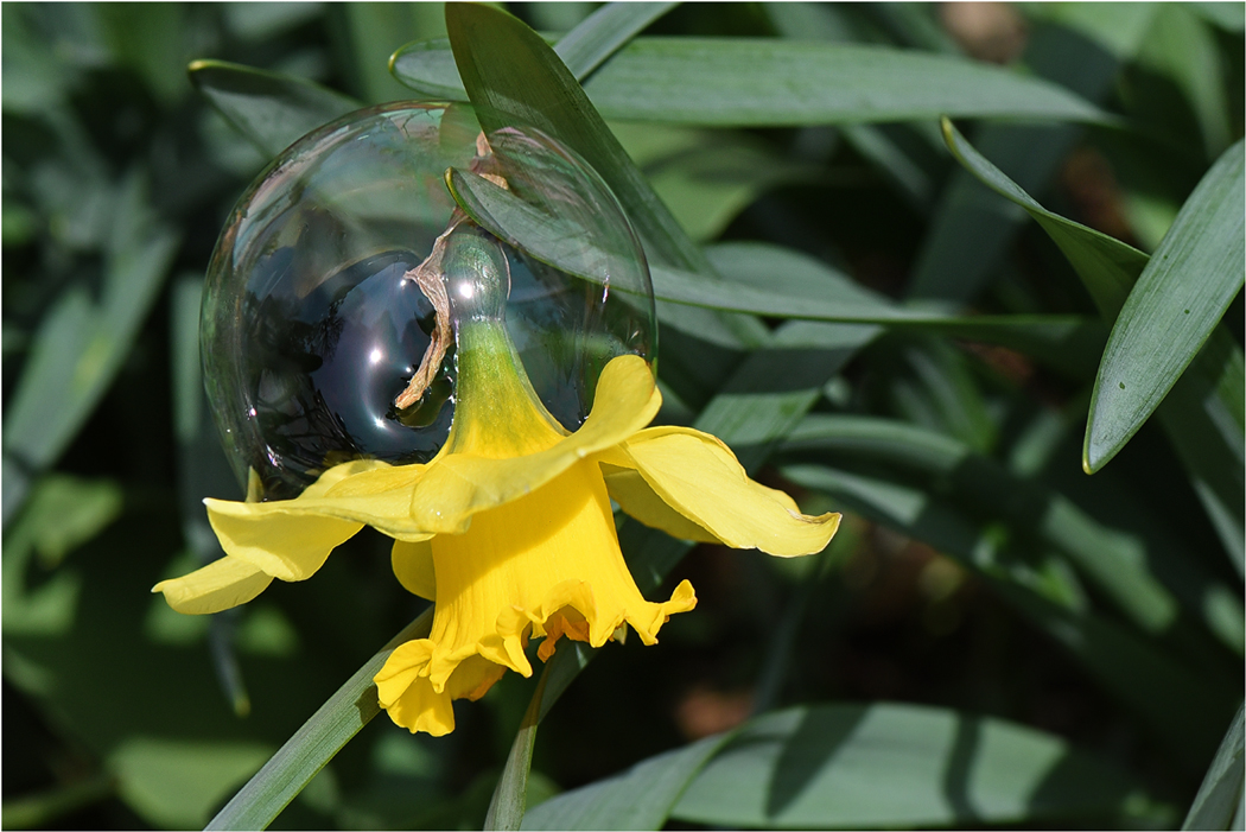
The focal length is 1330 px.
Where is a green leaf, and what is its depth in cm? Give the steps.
Position in the image: (788, 82)
Edges: (394, 68), (1106, 118)
Span in the image = √((1106 - 394)² + (118 - 68)²) = 714 px
Actual span ≈ 9.5 cm
Depth = focal length × actual span / span in the image = 1330 × 9.5 / 714 = 17.7 cm
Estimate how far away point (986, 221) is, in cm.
21.5
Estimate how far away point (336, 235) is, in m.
0.141
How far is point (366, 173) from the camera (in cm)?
14.3
